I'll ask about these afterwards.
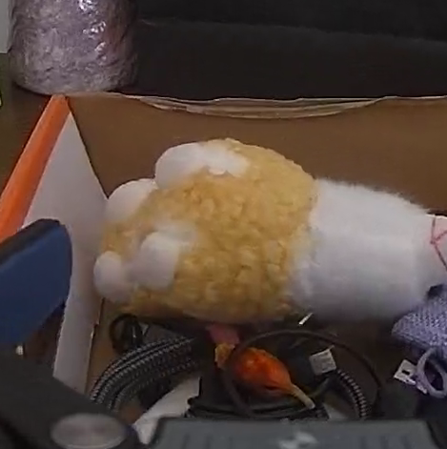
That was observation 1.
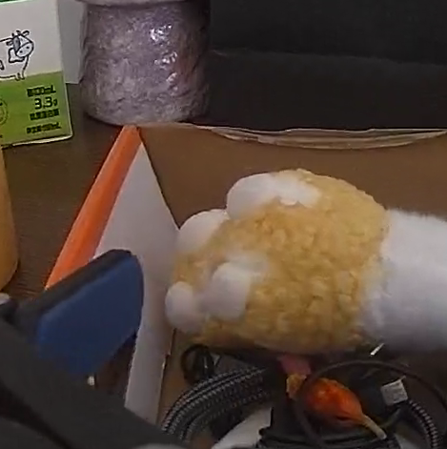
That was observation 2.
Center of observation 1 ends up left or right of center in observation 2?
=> right
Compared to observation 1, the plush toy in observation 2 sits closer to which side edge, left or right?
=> right
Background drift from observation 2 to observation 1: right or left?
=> left
